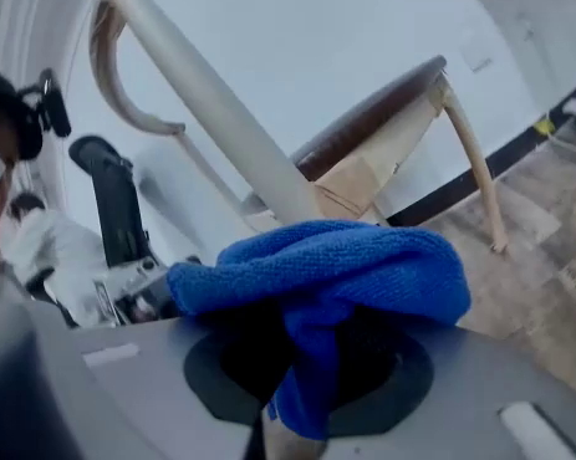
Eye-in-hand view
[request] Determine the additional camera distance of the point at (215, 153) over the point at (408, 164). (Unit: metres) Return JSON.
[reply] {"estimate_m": 0.196}
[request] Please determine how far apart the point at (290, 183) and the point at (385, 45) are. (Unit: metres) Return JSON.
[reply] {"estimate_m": 0.551}
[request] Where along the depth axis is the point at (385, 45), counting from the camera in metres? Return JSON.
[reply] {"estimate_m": 0.308}
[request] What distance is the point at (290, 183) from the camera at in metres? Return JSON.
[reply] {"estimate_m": 0.103}
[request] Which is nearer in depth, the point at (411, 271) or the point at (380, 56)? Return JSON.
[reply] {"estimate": "point at (411, 271)"}
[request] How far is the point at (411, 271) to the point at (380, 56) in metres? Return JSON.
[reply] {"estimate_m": 0.569}
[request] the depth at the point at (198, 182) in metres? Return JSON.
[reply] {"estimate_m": 0.760}
